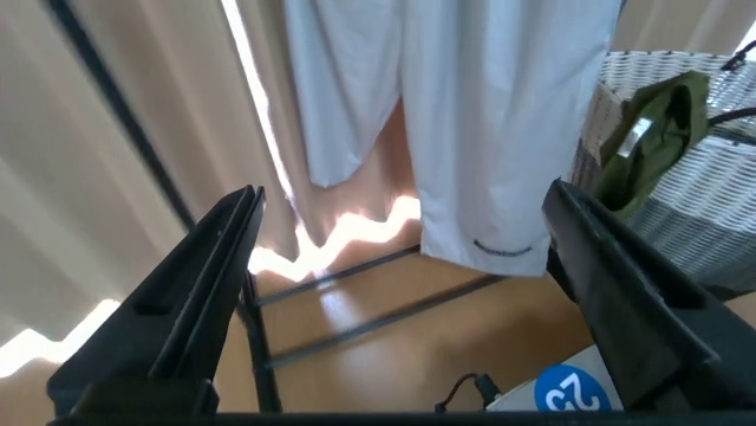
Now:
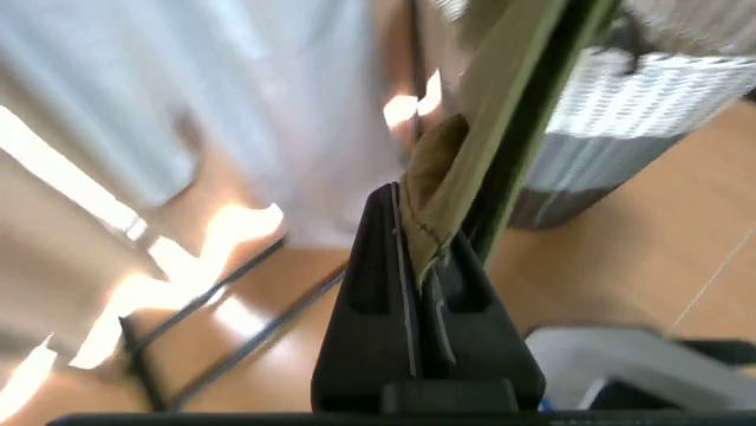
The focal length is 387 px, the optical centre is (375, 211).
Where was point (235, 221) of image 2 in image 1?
[357, 227]
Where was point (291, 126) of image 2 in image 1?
[502, 150]
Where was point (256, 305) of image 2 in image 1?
[358, 303]
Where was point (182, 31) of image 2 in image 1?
[448, 66]
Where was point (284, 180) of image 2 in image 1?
[448, 196]
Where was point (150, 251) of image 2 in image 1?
[295, 227]
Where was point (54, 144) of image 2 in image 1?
[282, 123]
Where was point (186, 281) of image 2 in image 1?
[304, 263]
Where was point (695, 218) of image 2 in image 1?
out of view
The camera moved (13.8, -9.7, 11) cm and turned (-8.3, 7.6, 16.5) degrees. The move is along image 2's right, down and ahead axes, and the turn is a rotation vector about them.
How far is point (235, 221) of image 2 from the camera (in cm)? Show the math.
Match in image 1: (357, 227)
Lens distortion: small
Without the rotation = (357, 227) rotated by (8.3, -7.6, -16.5) degrees = (303, 183)
Disparity in x = 303 − 235 = 68 px
Pixels from centre = 303 − 375 = -72 px
Depth = (focal length × move right − pixels from centre × move ahead) ÷ disparity = (387 × 13.8 − (-72) × 11) ÷ 68 = (5340.6 − (-792)) ÷ 68 = 6132.6 ÷ 68 = 90.2 cm
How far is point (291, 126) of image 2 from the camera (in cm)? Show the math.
Match in image 1: (502, 150)
Lens distortion: small
Without the rotation = (502, 150) rotated by (8.3, -7.6, -16.5) degrees = (421, 67)
Disparity in x = 421 − 291 = 130 px
Pixels from centre = 421 − 375 = 46 px
Depth = (focal length × move right − pixels from centre × move ahead) ÷ disparity = (387 × 13.8 − 46 × 11) ÷ 130 = (5340.6 − 506) ÷ 130 = 4834.6 ÷ 130 = 37.2 cm
